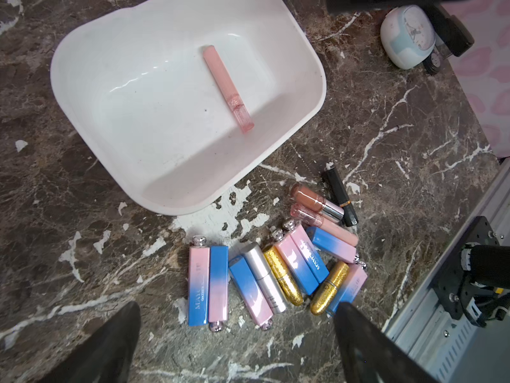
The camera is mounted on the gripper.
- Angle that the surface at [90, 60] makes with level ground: 84°
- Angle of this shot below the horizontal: 65°
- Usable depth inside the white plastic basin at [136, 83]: 62 millimetres
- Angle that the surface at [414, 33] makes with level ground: 4°
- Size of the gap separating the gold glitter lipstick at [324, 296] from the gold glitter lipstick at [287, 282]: 20 millimetres
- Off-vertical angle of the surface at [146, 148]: 89°
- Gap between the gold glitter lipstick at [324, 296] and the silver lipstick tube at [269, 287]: 44 millimetres
